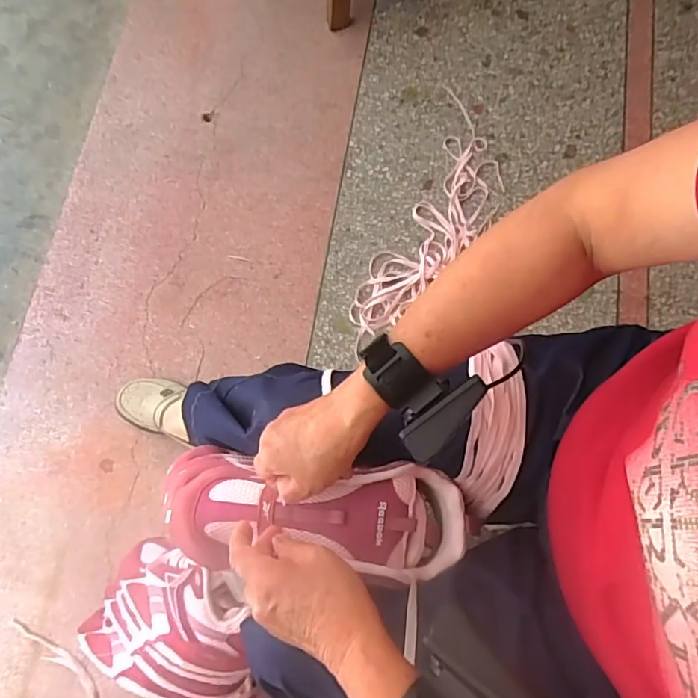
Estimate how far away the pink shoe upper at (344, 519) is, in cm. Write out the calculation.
Endpoints: (163, 506), (467, 527)
Physical size ~ 26.3 cm
Size in the image = sqrt((467 - 163)**2 + (527 - 506)**2) = 305 px
Focal length ~ 540 px
Distance = focal length * physical size / size in the image = 540 * 26.3 / 305 = 46.6 cm
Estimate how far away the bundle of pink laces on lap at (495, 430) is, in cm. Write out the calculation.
Endpoints: (503, 341), (483, 521)
Physical size ~ 15.7 cm
Size in the image = sqrt((503 - 483)**2 + (521 - 341)**2) = 181 px
Distance = focal length * physical size / size in the image = 540 * 15.7 / 181 = 46.8 cm
